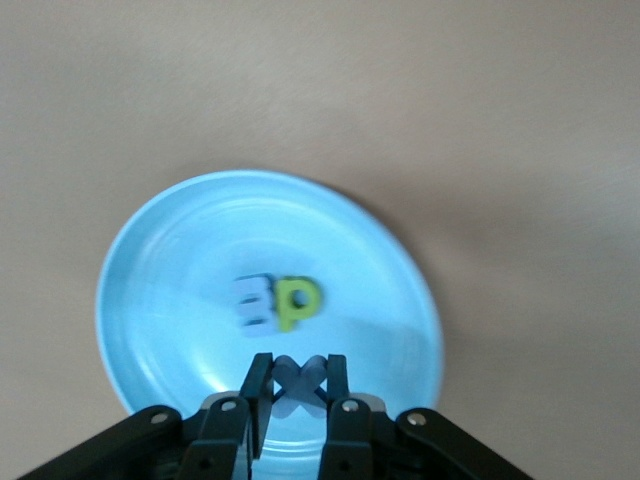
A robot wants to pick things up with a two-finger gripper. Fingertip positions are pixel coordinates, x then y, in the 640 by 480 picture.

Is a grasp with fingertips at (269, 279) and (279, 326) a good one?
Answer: No

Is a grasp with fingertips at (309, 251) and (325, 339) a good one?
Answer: No

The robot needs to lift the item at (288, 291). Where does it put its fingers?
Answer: [[262, 240], [285, 362]]

